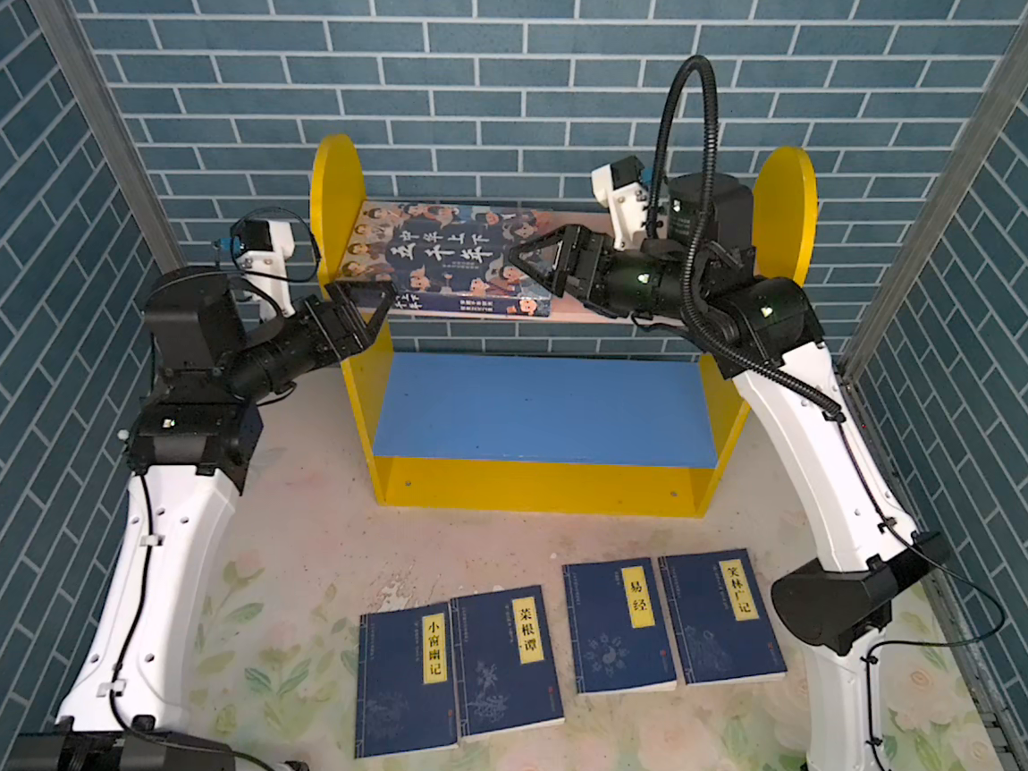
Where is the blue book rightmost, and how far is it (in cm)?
(723, 629), 90.7 cm
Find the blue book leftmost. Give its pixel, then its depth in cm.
(406, 656), 88.2 cm
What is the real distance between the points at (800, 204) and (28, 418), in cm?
90.0
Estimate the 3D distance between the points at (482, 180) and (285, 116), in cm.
29.0
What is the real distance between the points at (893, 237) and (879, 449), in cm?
37.2
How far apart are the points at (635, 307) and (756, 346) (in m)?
0.14
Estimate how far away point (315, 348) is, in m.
0.62
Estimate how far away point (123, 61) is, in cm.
87.2
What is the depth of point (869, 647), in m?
0.58
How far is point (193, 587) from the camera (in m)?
0.47
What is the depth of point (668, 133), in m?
0.60
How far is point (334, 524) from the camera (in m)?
1.03
